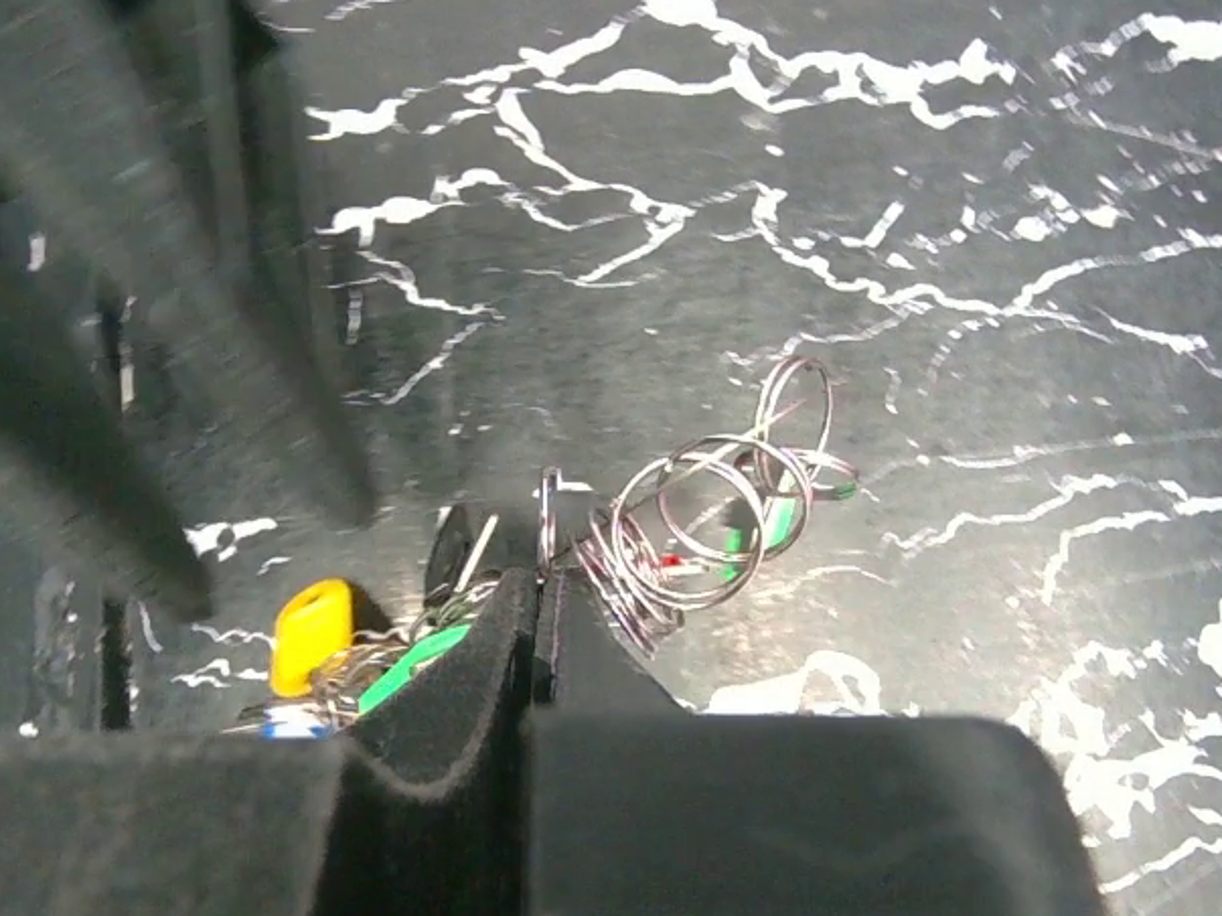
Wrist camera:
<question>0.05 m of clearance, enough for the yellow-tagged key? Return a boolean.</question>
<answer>true</answer>
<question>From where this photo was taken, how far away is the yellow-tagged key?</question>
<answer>0.243 m</answer>
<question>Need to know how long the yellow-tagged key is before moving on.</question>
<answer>0.031 m</answer>
